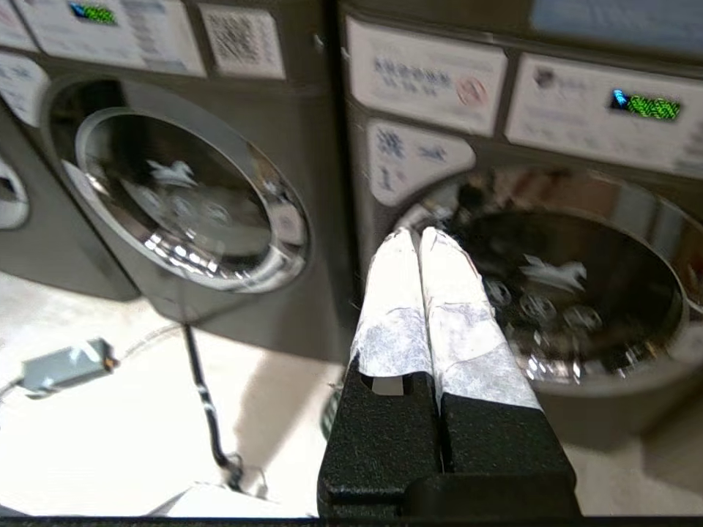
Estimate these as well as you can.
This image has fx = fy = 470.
camera to the point at column 327, row 323 distance pls
1. 530.1 centimeters
2. 249.1 centimeters
3. 1128.1 centimeters
4. 117.0 centimeters
Answer: 4
Depth reading at the point at column 246, row 141?
1. 37.0 centimeters
2. 163.7 centimeters
3. 77.8 centimeters
Answer: 3
Now find how far the point at column 211, row 309 is from the point at column 163, row 259.
1. 23.2 centimeters
2. 16.2 centimeters
Answer: 1
Which is farther from the spot the photo was taken from, the point at column 287, row 276 or the point at column 211, row 309?
1. the point at column 287, row 276
2. the point at column 211, row 309
Answer: 2
How much extra depth does the point at column 203, row 166 have over the point at column 598, row 257?
1. 20.9 centimeters
2. 44.2 centimeters
Answer: 1
Give me the depth of the point at column 163, row 259.
1. 455.8 centimeters
2. 113.0 centimeters
3. 227.0 centimeters
4. 915.3 centimeters
Answer: 2
Give an estimate of the distance between the point at column 287, row 276 and the point at column 246, row 141.
1. 19.6 centimeters
2. 35.0 centimeters
3. 111.9 centimeters
4. 62.6 centimeters
Answer: 2
How far from the point at column 327, row 323 is the point at column 203, row 166?
1. 26.5 centimeters
2. 48.7 centimeters
Answer: 2
